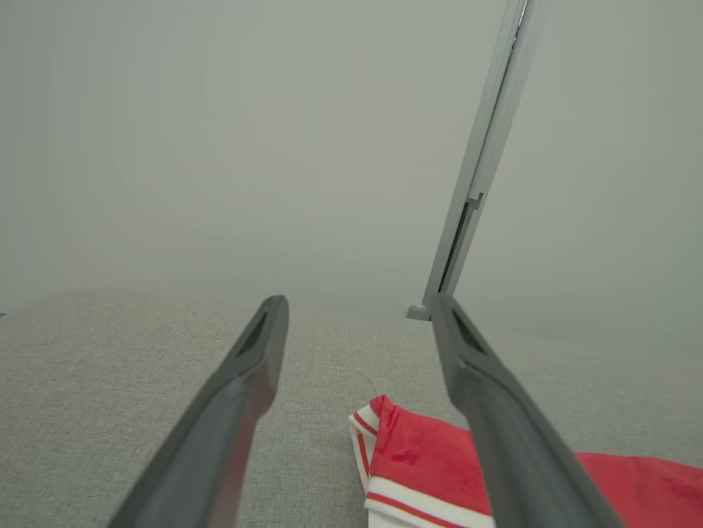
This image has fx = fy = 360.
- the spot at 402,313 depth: 31.8 in
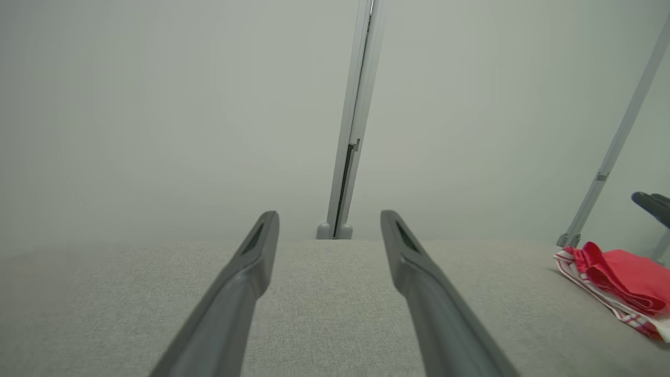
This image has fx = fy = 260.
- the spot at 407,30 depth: 24.4 in
